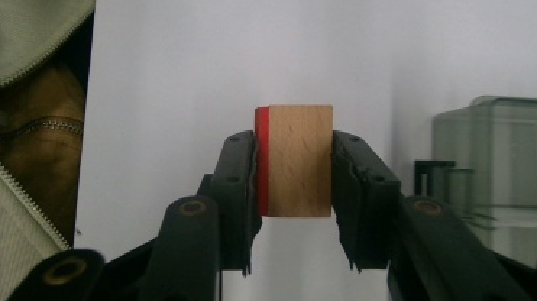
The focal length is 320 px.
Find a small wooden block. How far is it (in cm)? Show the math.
Location: (300, 172)
Endpoints: (293, 106), (293, 216)
Span in the image = 216 - 106 = 110 px
Physical span ~ 2.9 cm
Depth = focal length * physical span / span in the image = 320 * 2.9 / 110 = 8.4 cm
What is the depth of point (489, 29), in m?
0.169
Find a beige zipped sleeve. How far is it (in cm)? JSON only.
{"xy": [9, 34], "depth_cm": 19.0}
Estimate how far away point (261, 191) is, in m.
0.086
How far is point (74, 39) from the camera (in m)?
0.203
